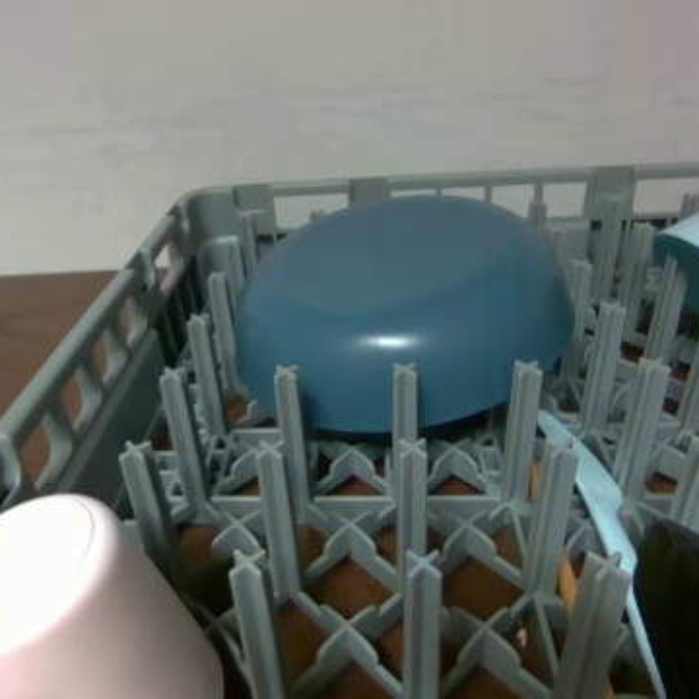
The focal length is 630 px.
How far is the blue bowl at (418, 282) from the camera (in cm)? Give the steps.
Actual size ≈ 17.3 cm
Opposite edges: (237, 337), (565, 290)
Apparent size = √((565 - 237)² + (337 - 290)²) = 331 px
Distance = focal length · actual size / apparent size = 630 · 17.3 / 331 = 32.9 cm
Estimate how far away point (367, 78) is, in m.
0.534
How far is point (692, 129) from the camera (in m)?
0.539
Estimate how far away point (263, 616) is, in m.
0.195
